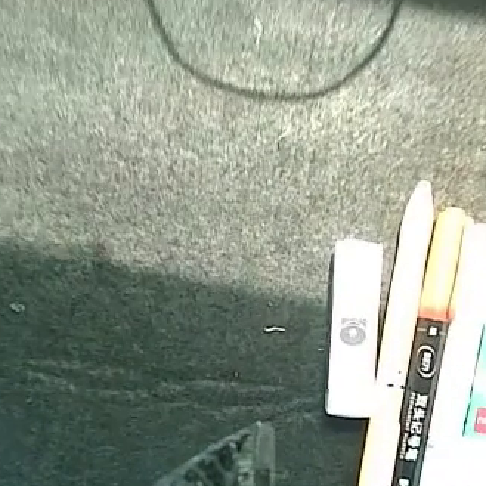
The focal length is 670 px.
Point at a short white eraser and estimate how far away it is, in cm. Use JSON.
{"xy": [352, 349], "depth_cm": 24.1}
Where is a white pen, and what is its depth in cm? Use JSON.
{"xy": [458, 415], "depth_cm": 23.9}
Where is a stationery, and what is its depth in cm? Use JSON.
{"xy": [429, 384], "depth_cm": 24.1}
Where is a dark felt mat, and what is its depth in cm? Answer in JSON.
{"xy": [58, 358], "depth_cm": 24.5}
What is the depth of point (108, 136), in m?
0.25
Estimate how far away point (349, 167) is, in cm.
25.2
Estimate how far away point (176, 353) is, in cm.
24.6
